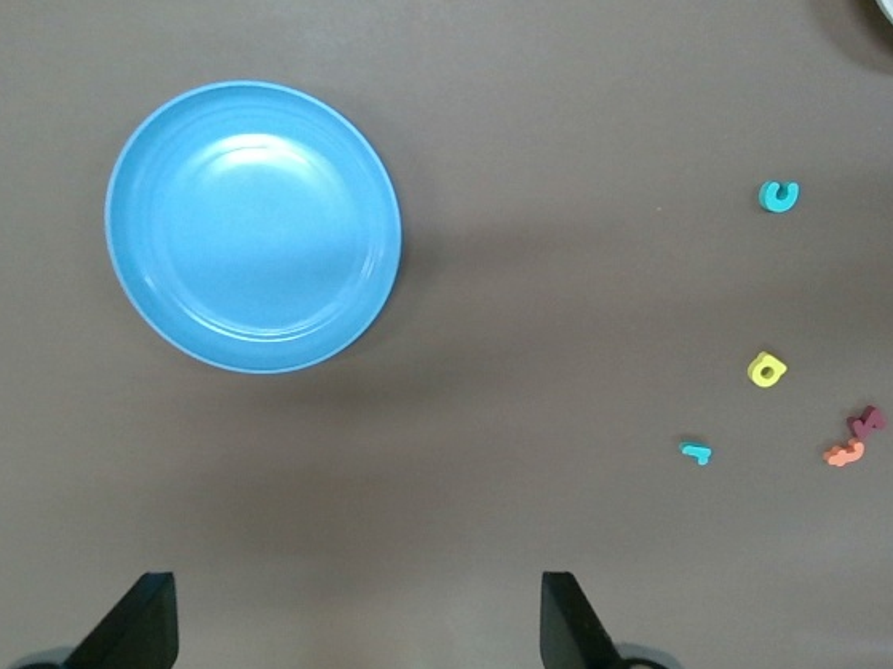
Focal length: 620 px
Counting only the direction the gripper points, the blue plate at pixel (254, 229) is ahead of the jaw tips by 283 mm.
The alignment correction needed for the blue plate in the gripper's own frame is 92 mm left and 124 mm up.
